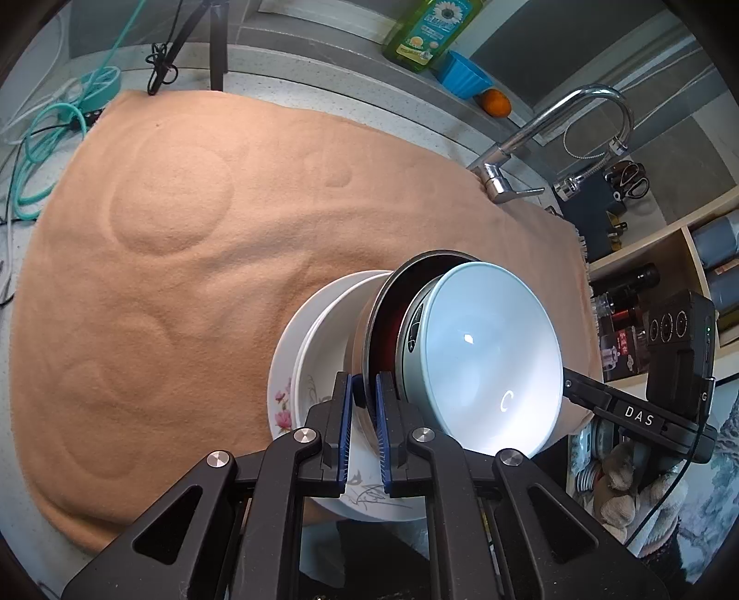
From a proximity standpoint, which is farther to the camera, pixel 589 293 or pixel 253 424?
pixel 589 293

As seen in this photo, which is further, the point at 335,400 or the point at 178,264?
the point at 178,264

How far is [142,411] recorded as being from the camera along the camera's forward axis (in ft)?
0.461

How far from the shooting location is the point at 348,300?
179 mm

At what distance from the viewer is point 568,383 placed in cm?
15.1

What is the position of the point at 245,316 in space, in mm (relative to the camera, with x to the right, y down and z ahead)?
(-87, 7, 194)

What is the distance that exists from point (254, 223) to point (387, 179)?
0.167 m

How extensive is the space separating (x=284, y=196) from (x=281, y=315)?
110mm

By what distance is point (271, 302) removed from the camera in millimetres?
207

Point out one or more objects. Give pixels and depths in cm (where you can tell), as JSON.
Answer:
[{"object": "pale blue bowl", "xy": [488, 355], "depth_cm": 15.3}, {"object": "small blue cup", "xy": [464, 80], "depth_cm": 37.4}, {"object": "steel bowl", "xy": [384, 296], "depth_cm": 13.3}, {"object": "chrome faucet", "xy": [539, 122], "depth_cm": 29.3}, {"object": "green dish soap bottle", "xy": [429, 32]}, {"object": "orange-tan fleece cloth", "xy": [185, 257], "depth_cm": 18.3}]

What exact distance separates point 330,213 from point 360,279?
0.267ft

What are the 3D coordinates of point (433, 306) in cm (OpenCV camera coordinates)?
(3.2, 0.0, 13.1)

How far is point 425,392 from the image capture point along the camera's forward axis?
0.106m

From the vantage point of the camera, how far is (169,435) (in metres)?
0.146

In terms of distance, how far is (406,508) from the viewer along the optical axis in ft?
0.522

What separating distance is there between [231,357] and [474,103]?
62.0cm

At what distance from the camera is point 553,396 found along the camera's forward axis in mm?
137

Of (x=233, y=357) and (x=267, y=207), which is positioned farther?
(x=267, y=207)
